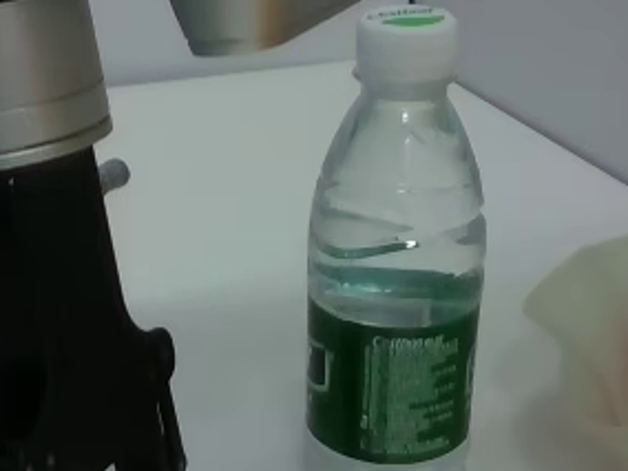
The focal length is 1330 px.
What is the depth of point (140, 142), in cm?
82.7
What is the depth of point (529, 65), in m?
0.845
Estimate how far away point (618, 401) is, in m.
0.518
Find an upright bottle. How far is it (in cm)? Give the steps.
Pixel: (396, 279)
Edge pixels: (307, 262), (482, 265)
Size in the image = √((482 − 307)² + (265 − 262)²) = 175 px
Real size ≈ 5.8 cm
Depth = focal length × real size / size in the image = 1330 × 5.8 / 175 = 44.1 cm
